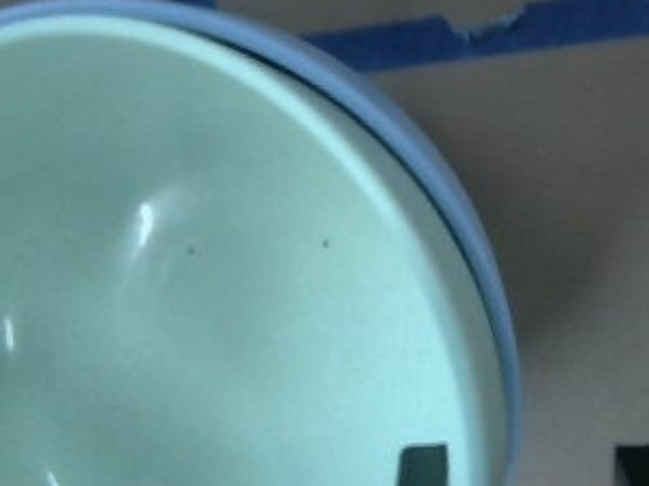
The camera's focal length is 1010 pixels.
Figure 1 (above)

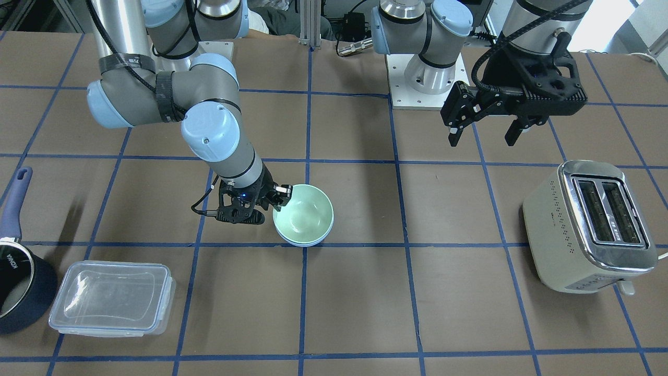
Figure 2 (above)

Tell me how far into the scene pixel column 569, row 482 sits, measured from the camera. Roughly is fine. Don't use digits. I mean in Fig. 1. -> twenty-three centimetres
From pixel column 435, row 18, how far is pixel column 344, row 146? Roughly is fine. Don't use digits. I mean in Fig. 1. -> five centimetres
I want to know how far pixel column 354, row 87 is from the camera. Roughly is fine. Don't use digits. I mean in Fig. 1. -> seventeen centimetres
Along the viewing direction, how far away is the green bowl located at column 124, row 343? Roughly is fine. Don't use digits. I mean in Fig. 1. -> twenty-two centimetres
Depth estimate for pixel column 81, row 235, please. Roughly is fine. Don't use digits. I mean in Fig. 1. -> twenty-one centimetres
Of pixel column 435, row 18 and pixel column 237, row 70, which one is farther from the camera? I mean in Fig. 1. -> pixel column 435, row 18
